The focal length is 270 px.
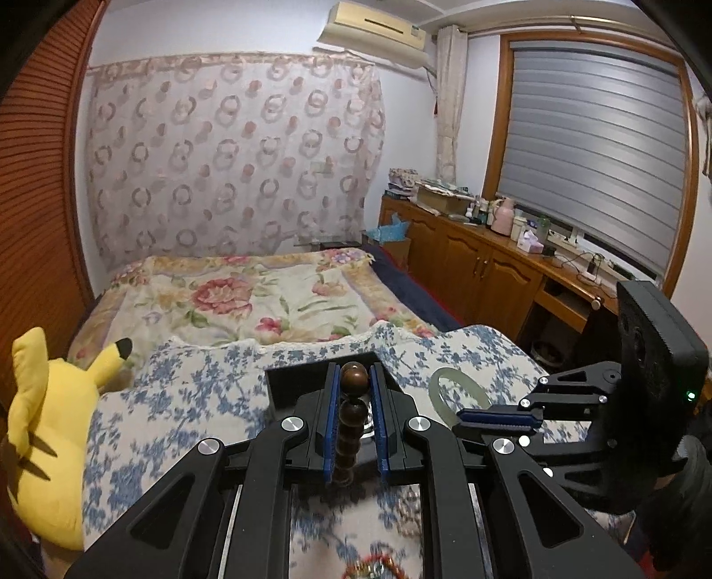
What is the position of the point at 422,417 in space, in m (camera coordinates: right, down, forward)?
(0.021, 0.037, 0.081)

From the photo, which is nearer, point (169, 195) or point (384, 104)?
point (169, 195)

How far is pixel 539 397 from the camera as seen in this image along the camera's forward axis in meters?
0.150

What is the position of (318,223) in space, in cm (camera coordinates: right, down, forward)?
(-29.6, -63.5, 210.4)

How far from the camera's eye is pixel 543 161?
4.391ft

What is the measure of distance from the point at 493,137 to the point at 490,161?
0.192m

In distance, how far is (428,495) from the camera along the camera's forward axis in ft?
0.183

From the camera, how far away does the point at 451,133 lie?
1.790 m

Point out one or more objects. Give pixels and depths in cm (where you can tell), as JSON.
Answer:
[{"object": "wooden cabinet", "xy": [480, 263], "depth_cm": 146.4}, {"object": "box", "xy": [289, 382], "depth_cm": 28.5}, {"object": "brown wooden bead bracelet", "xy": [351, 418]}, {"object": "yellow plush toy", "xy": [40, 436]}]

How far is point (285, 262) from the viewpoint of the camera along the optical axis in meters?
1.323

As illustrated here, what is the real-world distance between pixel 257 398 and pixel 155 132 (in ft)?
6.440

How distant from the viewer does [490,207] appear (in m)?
1.648

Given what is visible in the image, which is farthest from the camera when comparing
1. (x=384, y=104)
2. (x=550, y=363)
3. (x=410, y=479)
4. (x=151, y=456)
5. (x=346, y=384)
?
(x=384, y=104)

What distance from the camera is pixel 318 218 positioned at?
6.830 ft

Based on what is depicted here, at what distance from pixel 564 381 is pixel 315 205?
2.088 metres

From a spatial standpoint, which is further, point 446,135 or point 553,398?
point 446,135

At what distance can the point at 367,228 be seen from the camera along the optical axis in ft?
7.697

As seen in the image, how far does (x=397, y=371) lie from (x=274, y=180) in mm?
1844
